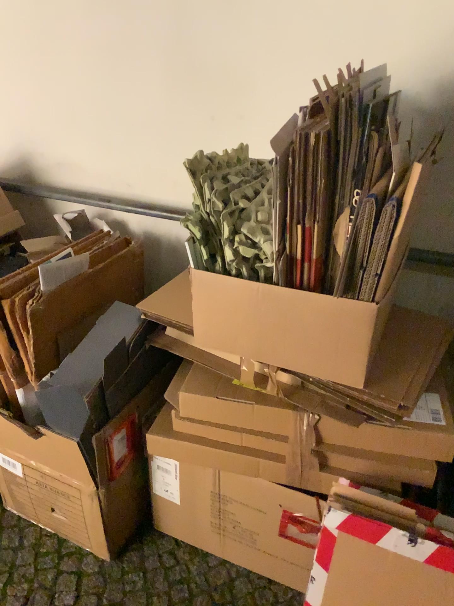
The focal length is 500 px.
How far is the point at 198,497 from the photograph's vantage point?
1373mm

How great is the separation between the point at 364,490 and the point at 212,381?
0.40m

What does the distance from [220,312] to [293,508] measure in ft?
1.76

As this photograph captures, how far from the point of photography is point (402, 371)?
1.06 meters

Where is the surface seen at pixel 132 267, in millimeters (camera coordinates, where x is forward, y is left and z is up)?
(1523, 285, 88)

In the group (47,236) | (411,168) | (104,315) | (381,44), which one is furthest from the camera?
(47,236)

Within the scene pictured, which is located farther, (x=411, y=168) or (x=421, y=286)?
(x=421, y=286)

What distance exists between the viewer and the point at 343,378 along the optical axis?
1.02 meters

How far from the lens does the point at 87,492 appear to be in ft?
4.40

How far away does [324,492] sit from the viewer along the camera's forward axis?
1116 millimetres

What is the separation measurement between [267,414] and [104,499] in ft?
1.96

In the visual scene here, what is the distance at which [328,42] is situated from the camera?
1213 millimetres

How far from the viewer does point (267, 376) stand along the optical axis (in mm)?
1132

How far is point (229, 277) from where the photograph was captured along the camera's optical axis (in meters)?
1.04

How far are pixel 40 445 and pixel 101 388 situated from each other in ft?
1.00

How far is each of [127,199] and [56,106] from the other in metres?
0.36

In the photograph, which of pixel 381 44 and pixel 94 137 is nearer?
pixel 381 44

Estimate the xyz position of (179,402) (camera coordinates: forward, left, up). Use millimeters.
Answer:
(1156, 107, -245)

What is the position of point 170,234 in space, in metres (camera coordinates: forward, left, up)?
(1.65, 0.18, 0.20)

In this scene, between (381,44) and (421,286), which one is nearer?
(381,44)

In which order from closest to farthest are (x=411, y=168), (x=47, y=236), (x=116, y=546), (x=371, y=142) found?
(x=411, y=168), (x=371, y=142), (x=116, y=546), (x=47, y=236)

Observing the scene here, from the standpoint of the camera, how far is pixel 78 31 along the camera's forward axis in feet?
4.76

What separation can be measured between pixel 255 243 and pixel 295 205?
14 cm
